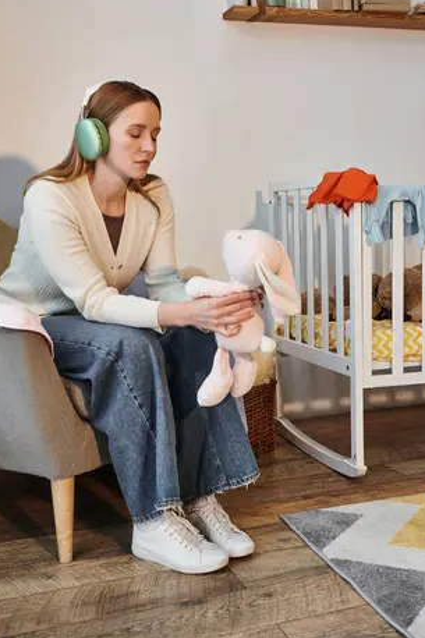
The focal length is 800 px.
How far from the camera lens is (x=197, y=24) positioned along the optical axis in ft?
9.18

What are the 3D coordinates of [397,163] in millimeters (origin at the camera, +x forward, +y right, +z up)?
(3106, 729, 611)

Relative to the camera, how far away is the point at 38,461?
172 cm

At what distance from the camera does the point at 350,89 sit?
3013 millimetres

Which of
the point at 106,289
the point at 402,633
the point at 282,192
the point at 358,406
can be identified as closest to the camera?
the point at 402,633

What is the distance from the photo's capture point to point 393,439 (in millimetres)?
2671

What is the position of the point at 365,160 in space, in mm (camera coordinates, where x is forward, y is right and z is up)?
(3062, 594, 612)

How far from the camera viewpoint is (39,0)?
263cm

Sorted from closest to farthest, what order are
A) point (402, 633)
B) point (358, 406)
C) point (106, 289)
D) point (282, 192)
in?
point (402, 633), point (106, 289), point (358, 406), point (282, 192)

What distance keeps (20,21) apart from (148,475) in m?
1.68

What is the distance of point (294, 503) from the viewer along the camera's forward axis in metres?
2.06

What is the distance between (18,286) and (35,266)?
0.23ft

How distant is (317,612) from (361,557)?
0.25 m

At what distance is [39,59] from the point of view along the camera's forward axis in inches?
104

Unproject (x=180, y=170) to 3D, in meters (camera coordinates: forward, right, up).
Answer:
(2.85, -0.11, 0.53)

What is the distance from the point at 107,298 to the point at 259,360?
88 cm

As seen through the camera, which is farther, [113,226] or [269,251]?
[113,226]

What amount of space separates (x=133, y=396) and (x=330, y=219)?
5.20ft

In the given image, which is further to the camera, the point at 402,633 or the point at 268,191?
the point at 268,191

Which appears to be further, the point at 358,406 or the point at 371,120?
the point at 371,120

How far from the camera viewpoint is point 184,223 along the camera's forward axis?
287 cm

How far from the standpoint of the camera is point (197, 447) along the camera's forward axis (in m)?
1.82

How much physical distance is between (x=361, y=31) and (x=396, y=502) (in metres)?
1.85
